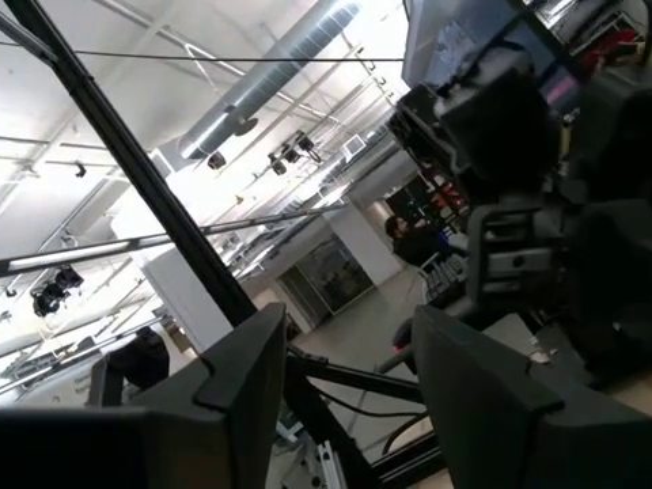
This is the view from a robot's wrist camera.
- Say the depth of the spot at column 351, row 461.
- 62 centimetres
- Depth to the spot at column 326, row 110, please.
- 539 centimetres
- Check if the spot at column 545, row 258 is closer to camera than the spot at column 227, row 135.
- yes
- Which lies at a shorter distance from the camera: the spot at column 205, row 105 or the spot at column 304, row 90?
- the spot at column 205, row 105
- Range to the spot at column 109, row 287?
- 510 centimetres
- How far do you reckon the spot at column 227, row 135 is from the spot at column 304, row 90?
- 158 centimetres
